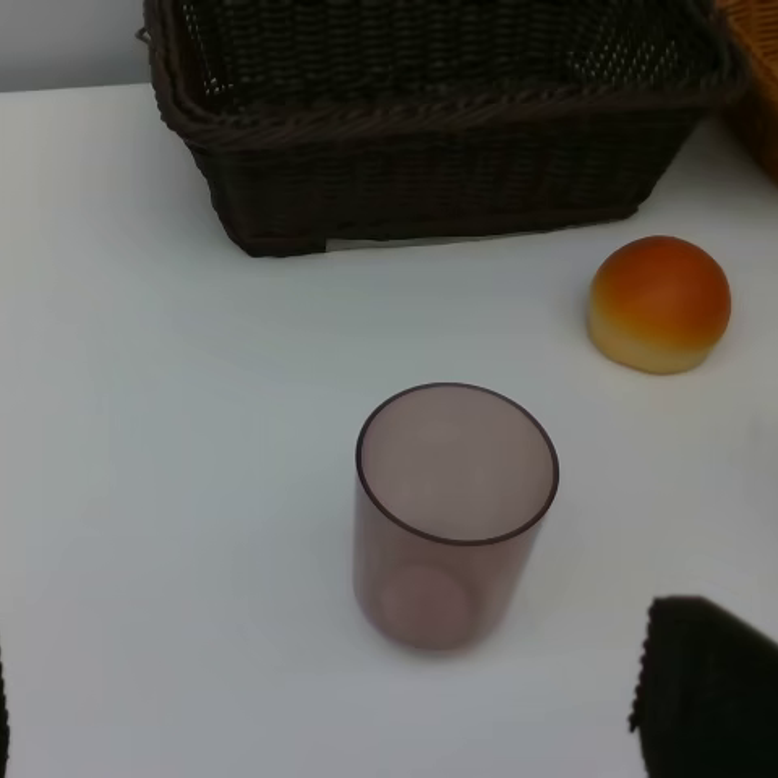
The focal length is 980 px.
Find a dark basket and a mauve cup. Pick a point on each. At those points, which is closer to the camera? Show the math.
Dark basket: pixel (384, 120), depth ≈ 45.3 cm
Mauve cup: pixel (456, 462), depth ≈ 38.2 cm
Compare the depths: 38.2 < 45.3
Closer: mauve cup
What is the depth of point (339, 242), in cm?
54.1
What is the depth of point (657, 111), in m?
0.468
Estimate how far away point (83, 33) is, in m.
0.650
